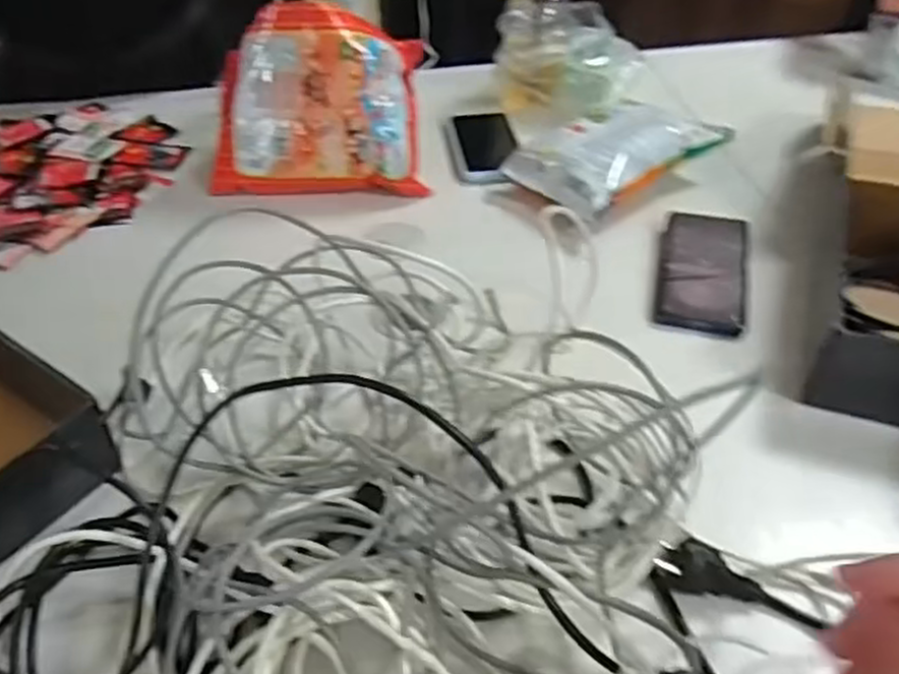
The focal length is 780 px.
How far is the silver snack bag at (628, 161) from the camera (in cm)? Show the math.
Opposite edges: (549, 203), (727, 129)
True size parallel to the image plane ≈ 20.9 cm
Size in the image = √((727 − 549)² + (203 − 129)²) = 193 px
Distance from the camera = focal length × true size / size in the image = 780 × 20.9 / 193 = 84.5 cm
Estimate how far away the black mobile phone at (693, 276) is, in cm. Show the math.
Opposite edges: (701, 214), (701, 334)
True size parallel to the image plane ≈ 11.4 cm
Size in the image = 334 − 214 = 120 px
Distance from the camera = focal length × true size / size in the image = 780 × 11.4 / 120 = 74.1 cm
